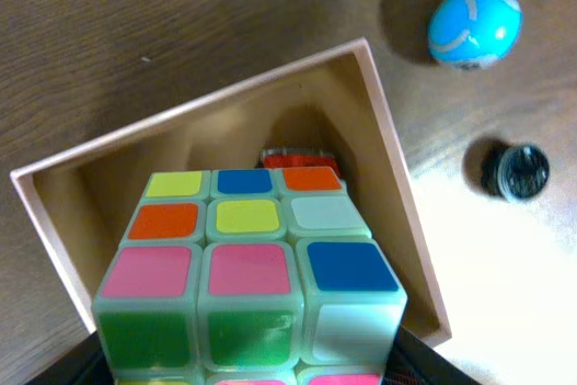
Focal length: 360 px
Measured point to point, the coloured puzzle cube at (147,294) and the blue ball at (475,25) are 292mm apart.
